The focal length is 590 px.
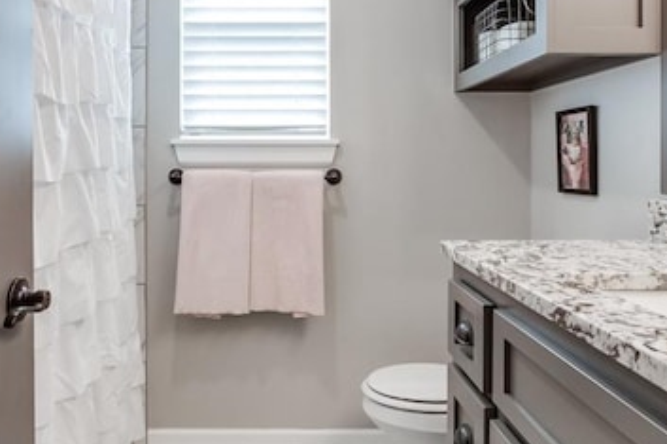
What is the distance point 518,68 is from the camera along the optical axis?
70.3 inches

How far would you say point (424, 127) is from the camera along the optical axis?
233 centimetres

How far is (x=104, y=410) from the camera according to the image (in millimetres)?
1876

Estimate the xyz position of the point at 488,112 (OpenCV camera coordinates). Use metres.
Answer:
(0.61, -0.44, 2.34)

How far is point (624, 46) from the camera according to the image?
1457 millimetres

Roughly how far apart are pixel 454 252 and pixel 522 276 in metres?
0.31

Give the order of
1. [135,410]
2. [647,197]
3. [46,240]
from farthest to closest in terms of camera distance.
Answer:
[135,410]
[647,197]
[46,240]

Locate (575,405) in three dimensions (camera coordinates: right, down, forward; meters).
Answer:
(0.33, 0.25, 0.86)

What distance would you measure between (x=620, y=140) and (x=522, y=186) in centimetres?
65

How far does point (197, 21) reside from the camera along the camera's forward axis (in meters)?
2.21

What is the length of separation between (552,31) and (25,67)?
46.6 inches

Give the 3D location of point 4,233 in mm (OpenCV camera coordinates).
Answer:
(-546, 17, 955)

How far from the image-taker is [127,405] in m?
2.09

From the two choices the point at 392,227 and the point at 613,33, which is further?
the point at 392,227

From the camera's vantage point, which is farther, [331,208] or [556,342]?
[331,208]

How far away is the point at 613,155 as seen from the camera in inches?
70.5

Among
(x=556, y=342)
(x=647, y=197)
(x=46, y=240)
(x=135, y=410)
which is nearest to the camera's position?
(x=556, y=342)

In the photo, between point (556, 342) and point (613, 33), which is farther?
point (613, 33)

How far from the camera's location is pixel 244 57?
2243 mm

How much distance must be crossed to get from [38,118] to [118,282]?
2.34 feet

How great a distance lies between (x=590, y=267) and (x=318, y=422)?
1540 mm

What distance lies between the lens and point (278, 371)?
2394 millimetres

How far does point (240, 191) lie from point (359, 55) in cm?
71
